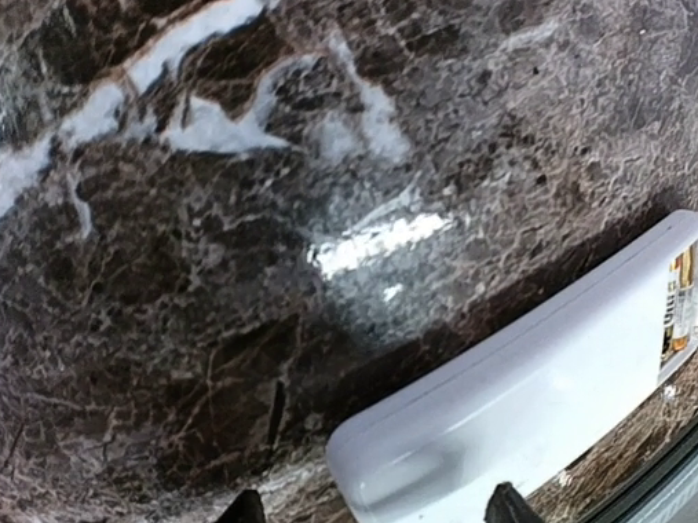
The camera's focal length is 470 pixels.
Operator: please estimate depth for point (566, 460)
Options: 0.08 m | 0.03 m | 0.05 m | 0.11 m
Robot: 0.11 m
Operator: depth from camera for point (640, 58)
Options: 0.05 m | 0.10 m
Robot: 0.10 m
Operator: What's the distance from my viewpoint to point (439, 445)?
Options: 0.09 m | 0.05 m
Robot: 0.09 m
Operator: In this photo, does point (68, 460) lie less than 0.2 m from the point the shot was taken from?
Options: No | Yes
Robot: Yes
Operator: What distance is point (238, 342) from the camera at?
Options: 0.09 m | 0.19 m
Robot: 0.09 m
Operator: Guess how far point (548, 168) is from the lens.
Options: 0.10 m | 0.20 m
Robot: 0.10 m
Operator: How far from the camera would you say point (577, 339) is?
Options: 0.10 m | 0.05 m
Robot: 0.10 m
